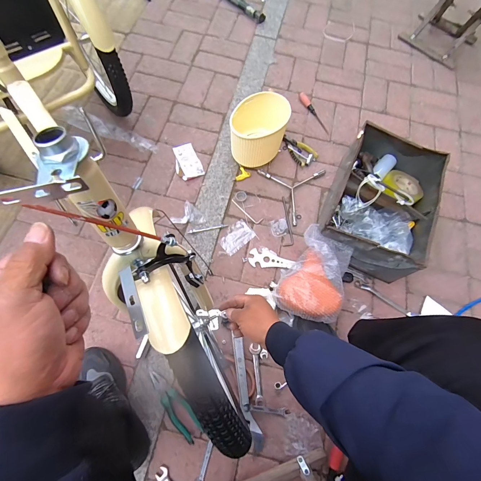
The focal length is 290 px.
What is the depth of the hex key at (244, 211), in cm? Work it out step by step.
Edge pixels: (231, 201), (261, 222)
True size across the line of sight: about 11.8 cm
Apparent size = sqrt((261 - 231)^2 + (222 - 201)^2) = 37 px
Distance = focal length * true size / apparent size = 290 * 11.8 / 37 = 92.5 cm
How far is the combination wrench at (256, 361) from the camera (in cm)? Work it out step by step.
Edge pixels: (254, 343), (261, 405)
True size across the line of sight: about 16.7 cm
Apparent size = sqrt((261 - 254)^2 + (405 - 343)^2) = 62 px
Distance = focal length * true size / apparent size = 290 * 16.7 / 62 = 78.1 cm
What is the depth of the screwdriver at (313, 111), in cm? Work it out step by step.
Edge pixels: (301, 92), (328, 134)
True size across the line of sight: about 19.3 cm
Apparent size = sqrt((328 - 301)^2 + (134 - 92)^2) = 50 px
Distance = focal length * true size / apparent size = 290 * 19.3 / 50 = 111.9 cm
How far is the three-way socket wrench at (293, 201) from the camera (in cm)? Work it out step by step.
Edge pixels: (256, 171), (326, 171)
True size across the line of sight: about 23.8 cm
Apparent size = 326 - 256 = 70 px
Distance = focal length * true size / apparent size = 290 * 23.8 / 70 = 98.6 cm
